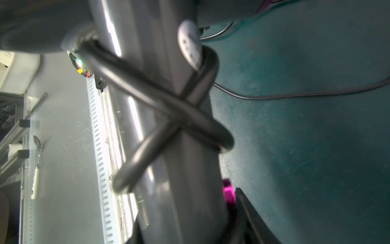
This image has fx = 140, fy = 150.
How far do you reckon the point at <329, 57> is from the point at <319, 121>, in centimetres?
About 7.2cm apart.
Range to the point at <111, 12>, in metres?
The camera is 0.045m from the point at <111, 12>.
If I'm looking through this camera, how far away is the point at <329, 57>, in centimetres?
It's 16.1cm away.
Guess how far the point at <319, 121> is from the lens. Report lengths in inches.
It's about 6.2in away.
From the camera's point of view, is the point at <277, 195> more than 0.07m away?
Yes.
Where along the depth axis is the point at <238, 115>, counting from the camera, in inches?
Close to 7.7in.
